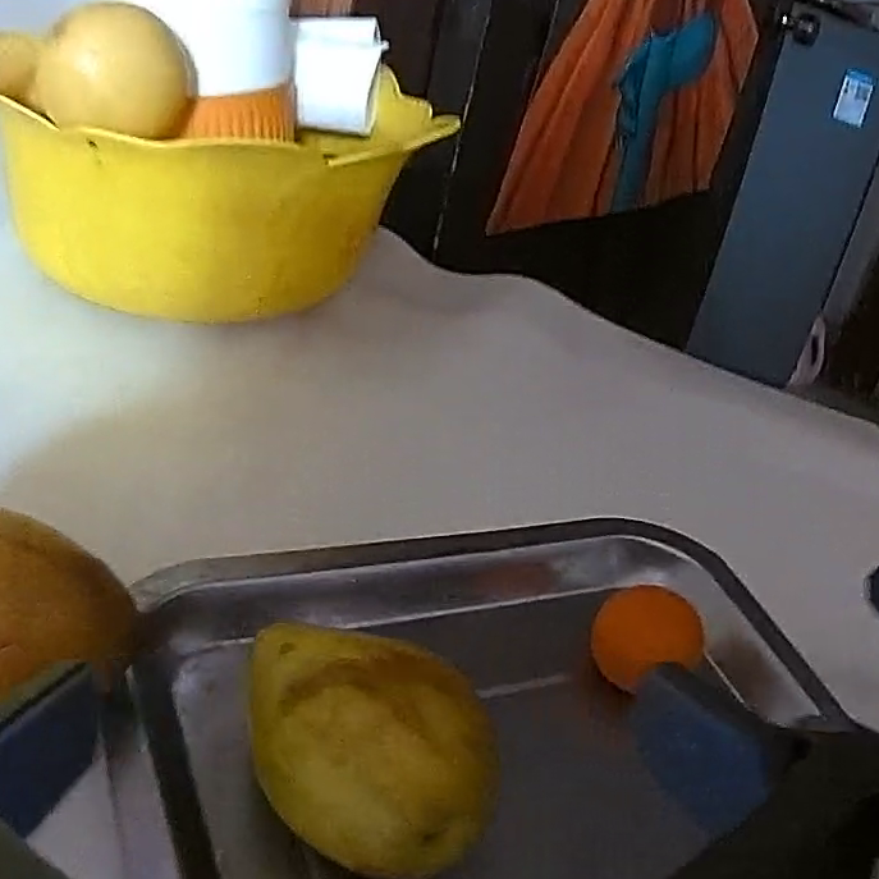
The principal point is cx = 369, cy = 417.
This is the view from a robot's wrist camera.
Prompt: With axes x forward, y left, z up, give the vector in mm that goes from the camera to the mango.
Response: [182, -2, -62]

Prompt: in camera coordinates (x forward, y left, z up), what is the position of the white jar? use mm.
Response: [346, 53, 166]

